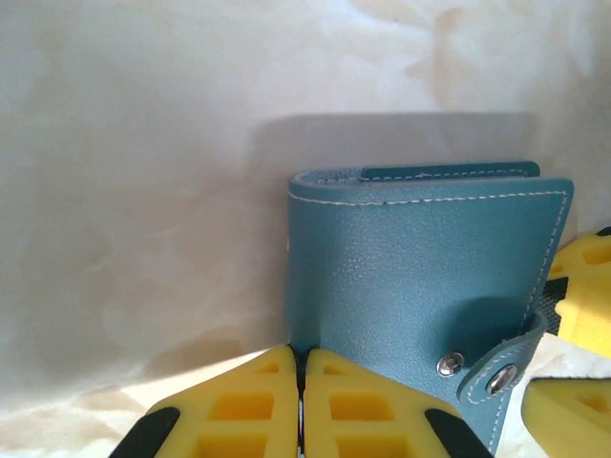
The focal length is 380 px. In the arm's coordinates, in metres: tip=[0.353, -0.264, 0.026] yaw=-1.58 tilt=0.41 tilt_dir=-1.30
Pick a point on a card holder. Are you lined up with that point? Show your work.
Card holder: at (418, 264)
Spot straight below the gripper: (286, 344)
Offset right in the image ≈ 0.027 m
Offset up in the image ≈ 0.027 m
Image right, in the arm's axes = (cos(yaw), sin(yaw)) = (cos(-1.58), sin(-1.58)) = (-0.009, -1.000)
Image up, in the arm's axes = (-sin(yaw), cos(yaw)) = (1.000, -0.009)
Move = offset right × image right + offset up × image up = 0.027 × (-0.009, -1.000) + 0.027 × (1.000, -0.009) = (0.027, -0.027) m
Goal = tip + move = (0.353, -0.264) + (0.027, -0.027) = (0.380, -0.291) m
Length of the move = √(0.027² + (-0.027)²) = 0.038 m
Lined up (within 0.02 m)? 0.038 ≥ 0.02, so no
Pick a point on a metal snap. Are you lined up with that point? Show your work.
Metal snap: at (451, 363)
Spot straight below the gripper: (286, 344)
Offset right in the image ≈ 0.042 m
Offset up in the image ≈ -0.005 m
Image right, in the arm's axes = (cos(yaw), sin(yaw)) = (cos(-1.58), sin(-1.58)) = (-0.009, -1.000)
Image up, in the arm's axes = (-sin(yaw), cos(yaw)) = (1.000, -0.009)
Move = offset right × image right + offset up × image up = 0.042 × (-0.009, -1.000) + (-0.005) × (1.000, -0.009) = (-0.005, -0.042) m
Goal = tip + move = (0.353, -0.264) + (-0.005, -0.042) = (0.348, -0.306) m
Length of the move = √((-0.005)² + (-0.042)²) = 0.042 m
Lined up (within 0.02 m)? 0.042 ≥ 0.02, so no
